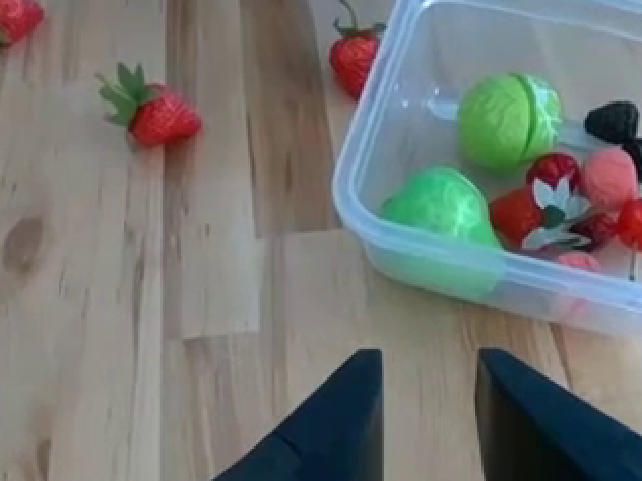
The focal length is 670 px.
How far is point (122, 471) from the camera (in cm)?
25.9
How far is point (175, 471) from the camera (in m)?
0.26
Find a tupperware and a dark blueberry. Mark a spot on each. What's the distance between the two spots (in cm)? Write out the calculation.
Tupperware: pixel (488, 19), depth ≈ 35.4 cm
Dark blueberry: pixel (610, 120), depth ≈ 33.8 cm
Gap across the image ≈ 8.3 cm
Depth gap = 35.4 - 33.8 = 1.6 cm
Total distance = √(gap across the image² + depth gap²) = √(8.3² + 1.6²) = 8.5 cm
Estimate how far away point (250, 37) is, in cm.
37.6
